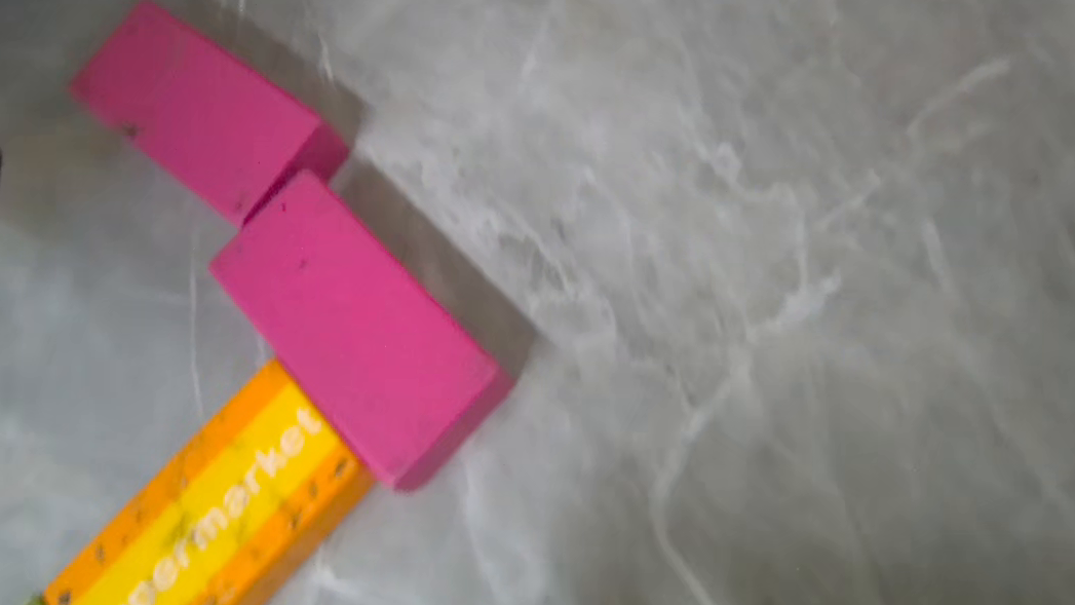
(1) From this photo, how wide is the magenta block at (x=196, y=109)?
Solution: 27 millimetres
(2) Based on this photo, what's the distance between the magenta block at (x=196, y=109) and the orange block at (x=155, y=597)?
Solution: 94 millimetres
